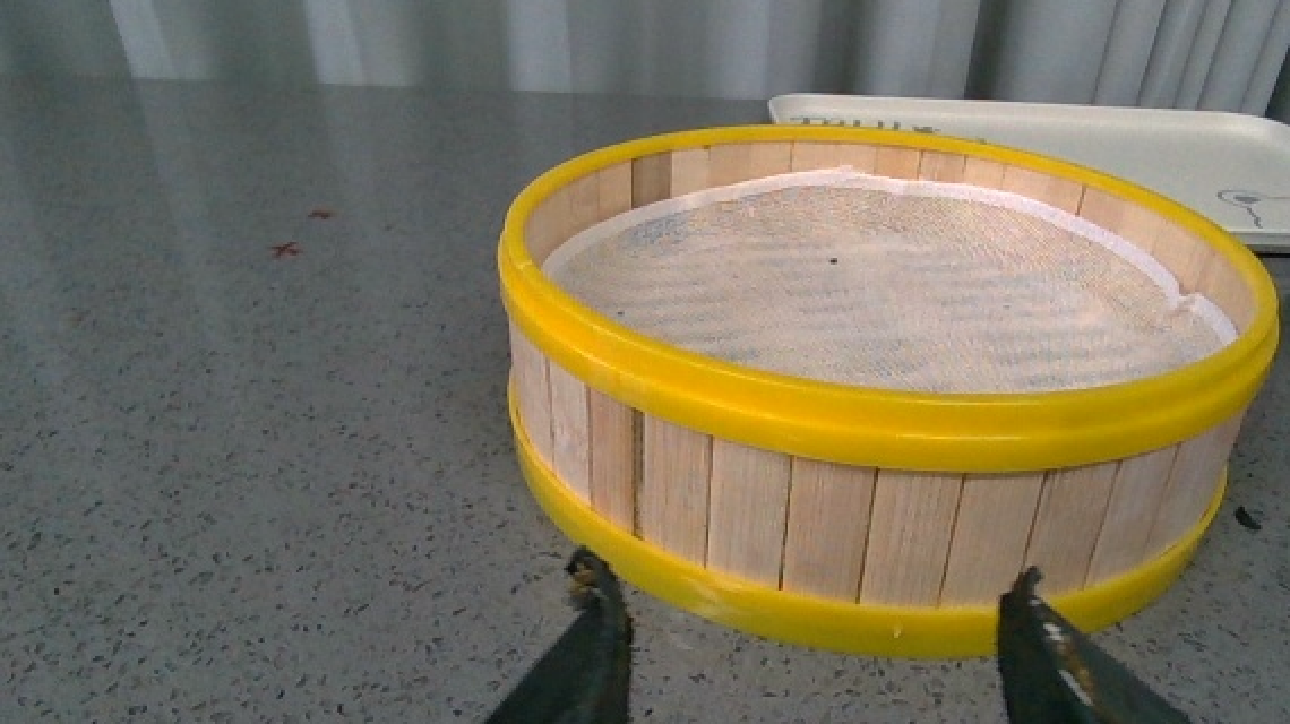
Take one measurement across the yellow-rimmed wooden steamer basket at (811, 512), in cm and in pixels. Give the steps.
Actual span ≈ 17.5 cm
Edges: (513, 355), (1236, 428)
Span in pixels = √((1236 - 513)² + (428 - 355)²) = 727 px
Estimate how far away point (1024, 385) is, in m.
0.261
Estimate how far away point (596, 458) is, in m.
0.214
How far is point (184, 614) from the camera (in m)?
0.207
